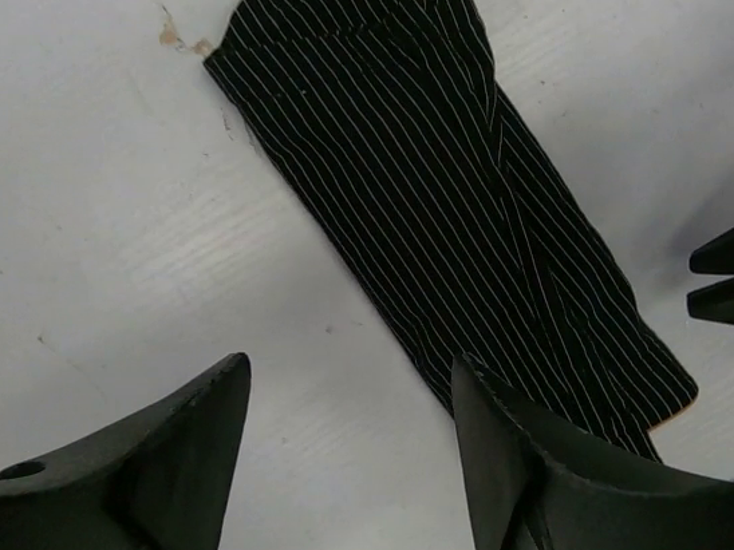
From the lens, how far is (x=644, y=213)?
9.59 inches

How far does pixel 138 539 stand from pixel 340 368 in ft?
0.535

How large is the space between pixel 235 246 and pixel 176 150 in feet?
0.155

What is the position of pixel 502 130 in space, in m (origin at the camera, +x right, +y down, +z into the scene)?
(0.061, -0.064, 0.230)

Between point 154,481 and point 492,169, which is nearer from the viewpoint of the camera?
point 154,481

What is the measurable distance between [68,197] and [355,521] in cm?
19.4

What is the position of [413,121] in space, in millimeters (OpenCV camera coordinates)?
(20, -67, 225)

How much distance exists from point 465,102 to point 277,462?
18.3 cm

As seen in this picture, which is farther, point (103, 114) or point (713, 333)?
point (713, 333)

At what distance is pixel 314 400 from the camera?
0.787ft

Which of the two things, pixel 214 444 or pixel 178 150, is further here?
pixel 178 150

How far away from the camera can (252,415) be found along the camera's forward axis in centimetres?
23.8

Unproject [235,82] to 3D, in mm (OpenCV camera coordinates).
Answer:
(-55, -81, 220)

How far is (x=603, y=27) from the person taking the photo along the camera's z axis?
23.2 centimetres

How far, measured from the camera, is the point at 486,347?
23.9cm

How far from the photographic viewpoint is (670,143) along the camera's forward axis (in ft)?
0.789

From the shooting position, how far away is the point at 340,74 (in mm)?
222

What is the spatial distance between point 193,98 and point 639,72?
0.200 meters

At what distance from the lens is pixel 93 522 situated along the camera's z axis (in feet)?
0.214

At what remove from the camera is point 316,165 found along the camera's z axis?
0.743ft

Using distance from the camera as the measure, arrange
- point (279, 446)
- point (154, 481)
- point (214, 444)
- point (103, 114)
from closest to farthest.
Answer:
point (154, 481)
point (214, 444)
point (103, 114)
point (279, 446)

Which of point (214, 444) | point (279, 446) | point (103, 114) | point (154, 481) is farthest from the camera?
point (279, 446)

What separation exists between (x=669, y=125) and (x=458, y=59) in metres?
0.106
